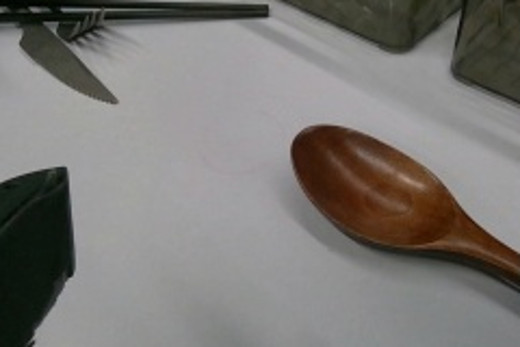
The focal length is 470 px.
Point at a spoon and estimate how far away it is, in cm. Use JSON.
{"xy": [380, 185], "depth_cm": 17.0}
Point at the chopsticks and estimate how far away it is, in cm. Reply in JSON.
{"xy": [124, 3], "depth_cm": 30.6}
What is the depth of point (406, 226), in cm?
16.1
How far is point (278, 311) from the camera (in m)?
0.16
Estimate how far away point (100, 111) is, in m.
0.24
